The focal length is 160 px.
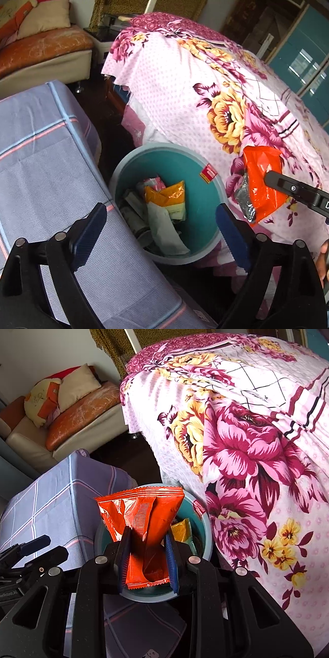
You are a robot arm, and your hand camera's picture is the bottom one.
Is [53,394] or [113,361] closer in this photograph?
[53,394]

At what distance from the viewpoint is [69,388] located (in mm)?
919

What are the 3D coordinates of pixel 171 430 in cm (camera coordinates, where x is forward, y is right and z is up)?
(25.6, 1.3, 11.0)

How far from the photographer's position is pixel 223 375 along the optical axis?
230 millimetres

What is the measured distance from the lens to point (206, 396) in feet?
0.70

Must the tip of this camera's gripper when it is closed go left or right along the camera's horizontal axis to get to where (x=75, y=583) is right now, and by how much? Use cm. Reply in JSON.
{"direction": "left", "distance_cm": 3.2}

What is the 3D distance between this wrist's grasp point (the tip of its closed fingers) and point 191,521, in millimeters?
238

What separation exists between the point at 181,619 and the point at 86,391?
151.4 centimetres

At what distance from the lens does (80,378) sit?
918mm

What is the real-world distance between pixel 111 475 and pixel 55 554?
1.298 feet

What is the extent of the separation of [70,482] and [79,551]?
188 millimetres

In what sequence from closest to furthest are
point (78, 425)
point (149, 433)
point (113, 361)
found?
point (149, 433) < point (78, 425) < point (113, 361)

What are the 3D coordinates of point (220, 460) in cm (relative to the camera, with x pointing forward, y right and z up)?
(18.0, 7.0, 4.0)

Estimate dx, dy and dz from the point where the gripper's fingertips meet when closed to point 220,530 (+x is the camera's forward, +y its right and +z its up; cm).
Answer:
(7.8, 9.4, -1.6)

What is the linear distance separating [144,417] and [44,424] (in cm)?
118.0

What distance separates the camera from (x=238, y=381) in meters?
0.21

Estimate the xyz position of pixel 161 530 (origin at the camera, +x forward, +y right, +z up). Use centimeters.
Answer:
(11.0, -0.2, -2.7)

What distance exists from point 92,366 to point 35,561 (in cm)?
160.7

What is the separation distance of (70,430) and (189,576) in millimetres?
1055

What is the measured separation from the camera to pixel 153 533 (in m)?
0.11

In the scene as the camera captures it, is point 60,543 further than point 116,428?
No

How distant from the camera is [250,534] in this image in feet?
0.53

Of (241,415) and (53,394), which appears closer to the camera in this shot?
(241,415)

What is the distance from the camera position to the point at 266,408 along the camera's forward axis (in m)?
0.17

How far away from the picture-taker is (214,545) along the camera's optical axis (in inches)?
9.59

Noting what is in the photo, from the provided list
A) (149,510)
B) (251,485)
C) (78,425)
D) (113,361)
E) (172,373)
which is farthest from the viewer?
(113,361)

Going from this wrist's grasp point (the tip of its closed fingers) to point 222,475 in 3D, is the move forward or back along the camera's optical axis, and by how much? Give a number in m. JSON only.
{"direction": "forward", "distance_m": 0.052}
